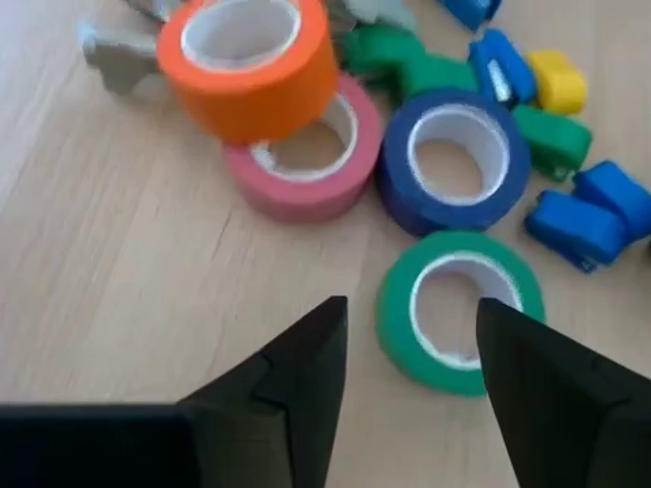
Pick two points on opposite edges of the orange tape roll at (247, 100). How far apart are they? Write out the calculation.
True span ≈ 5.9 cm
Opposite edges: (163, 71), (337, 71)
Span in the image = 337 - 163 = 174 px
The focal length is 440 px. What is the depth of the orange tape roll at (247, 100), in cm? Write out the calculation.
Depth = focal length * true span / span in the image = 440 * 5.9 / 174 = 14.9 cm
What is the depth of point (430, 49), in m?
0.22
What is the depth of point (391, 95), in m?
0.20
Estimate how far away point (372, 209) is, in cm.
18.9
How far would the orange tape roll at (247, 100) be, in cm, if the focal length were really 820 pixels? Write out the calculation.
Depth = focal length * true span / span in the image = 820 * 5.9 / 174 = 27.8 cm
